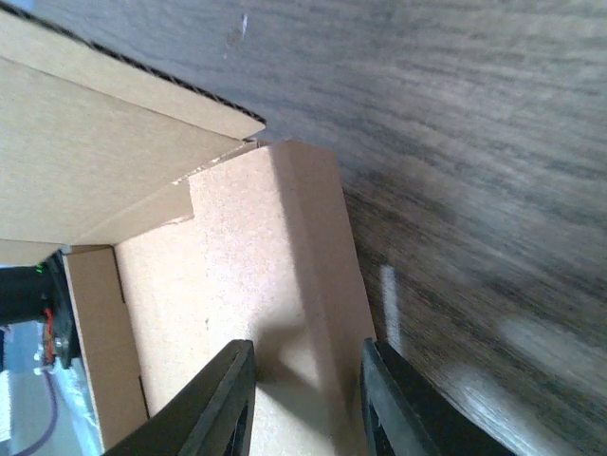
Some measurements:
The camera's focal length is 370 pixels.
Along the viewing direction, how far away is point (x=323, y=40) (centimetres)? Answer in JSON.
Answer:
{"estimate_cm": 13.7}
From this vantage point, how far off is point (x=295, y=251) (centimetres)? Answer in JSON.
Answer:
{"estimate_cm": 8.8}
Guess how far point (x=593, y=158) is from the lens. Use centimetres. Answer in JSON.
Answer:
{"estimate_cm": 8.3}
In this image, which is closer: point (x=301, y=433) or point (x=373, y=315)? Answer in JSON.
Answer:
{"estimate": "point (x=301, y=433)"}
